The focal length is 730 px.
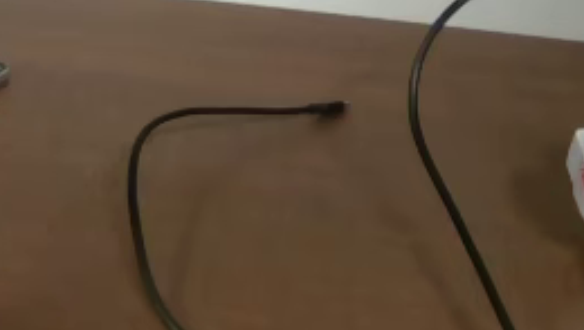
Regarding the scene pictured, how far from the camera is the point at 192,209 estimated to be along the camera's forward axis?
392 mm

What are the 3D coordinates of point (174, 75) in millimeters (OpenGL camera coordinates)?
(-83, 64, -513)

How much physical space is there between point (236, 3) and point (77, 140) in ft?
0.779

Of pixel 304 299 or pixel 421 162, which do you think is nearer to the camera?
pixel 304 299

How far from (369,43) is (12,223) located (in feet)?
1.032

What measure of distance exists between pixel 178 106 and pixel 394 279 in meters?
0.196

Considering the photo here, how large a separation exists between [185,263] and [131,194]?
6.3 cm

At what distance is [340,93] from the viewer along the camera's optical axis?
508 millimetres

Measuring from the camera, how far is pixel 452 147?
460mm

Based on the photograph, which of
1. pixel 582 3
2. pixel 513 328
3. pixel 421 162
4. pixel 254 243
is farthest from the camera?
pixel 582 3

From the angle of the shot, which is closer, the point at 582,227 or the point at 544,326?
the point at 544,326

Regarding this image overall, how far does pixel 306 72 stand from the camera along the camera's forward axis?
1.739 ft

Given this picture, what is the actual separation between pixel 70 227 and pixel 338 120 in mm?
187

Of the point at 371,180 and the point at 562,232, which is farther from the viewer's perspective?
the point at 371,180

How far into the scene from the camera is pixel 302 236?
381mm

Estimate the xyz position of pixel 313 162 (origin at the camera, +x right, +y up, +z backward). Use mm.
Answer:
(13, 2, -436)

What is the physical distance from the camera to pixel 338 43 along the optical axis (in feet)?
1.881

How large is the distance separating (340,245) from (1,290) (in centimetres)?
16.2

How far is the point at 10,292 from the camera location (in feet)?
1.100

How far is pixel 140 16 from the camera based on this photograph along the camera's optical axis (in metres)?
0.588

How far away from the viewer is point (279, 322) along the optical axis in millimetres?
332

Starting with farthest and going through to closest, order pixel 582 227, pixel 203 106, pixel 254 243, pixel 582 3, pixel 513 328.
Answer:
1. pixel 582 3
2. pixel 203 106
3. pixel 582 227
4. pixel 254 243
5. pixel 513 328

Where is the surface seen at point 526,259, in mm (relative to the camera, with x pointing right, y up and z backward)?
(120, -48, -378)
